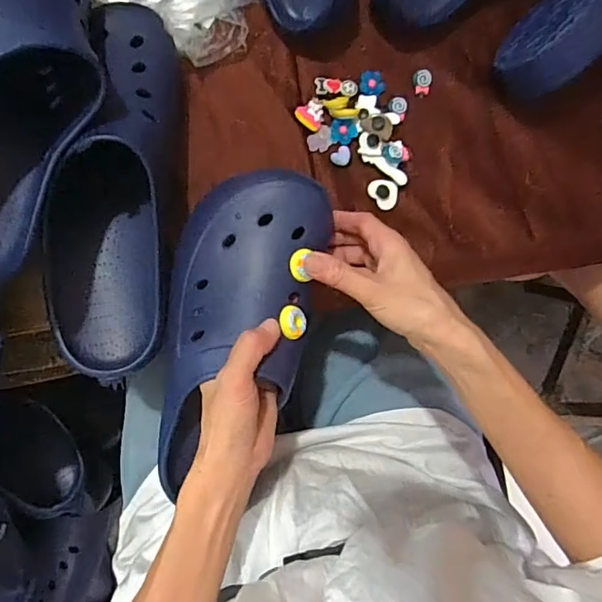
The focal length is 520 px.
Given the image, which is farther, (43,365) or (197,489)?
(43,365)

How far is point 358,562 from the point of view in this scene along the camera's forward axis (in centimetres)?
34.2

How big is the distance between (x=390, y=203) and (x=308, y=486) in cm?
26.8

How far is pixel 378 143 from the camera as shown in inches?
18.88

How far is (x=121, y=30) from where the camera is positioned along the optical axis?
415mm

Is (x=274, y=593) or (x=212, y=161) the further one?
(x=212, y=161)

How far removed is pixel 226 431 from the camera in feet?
1.127

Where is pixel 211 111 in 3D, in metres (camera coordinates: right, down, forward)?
(-0.084, -0.177, 0.479)

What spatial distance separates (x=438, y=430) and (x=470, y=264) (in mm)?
186

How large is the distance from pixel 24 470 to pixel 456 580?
50.0cm

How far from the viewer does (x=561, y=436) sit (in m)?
0.370

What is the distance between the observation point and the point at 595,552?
366 mm

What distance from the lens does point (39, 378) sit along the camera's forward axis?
20.60 inches

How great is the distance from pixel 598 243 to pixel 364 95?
0.870 ft

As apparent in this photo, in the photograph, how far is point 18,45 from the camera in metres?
0.303

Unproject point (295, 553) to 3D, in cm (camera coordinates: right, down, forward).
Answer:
(-0.5, 20.1, 42.2)

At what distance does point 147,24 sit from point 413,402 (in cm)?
45.0

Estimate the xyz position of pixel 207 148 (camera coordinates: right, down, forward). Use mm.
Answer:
(-85, -140, 473)

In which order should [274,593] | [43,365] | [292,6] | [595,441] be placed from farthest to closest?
[595,441]
[43,365]
[292,6]
[274,593]

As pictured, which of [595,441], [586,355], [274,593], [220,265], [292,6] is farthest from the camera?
[595,441]

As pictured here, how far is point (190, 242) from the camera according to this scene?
40.3 cm

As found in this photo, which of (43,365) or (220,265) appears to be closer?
(220,265)

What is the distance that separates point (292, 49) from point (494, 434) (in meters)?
0.387
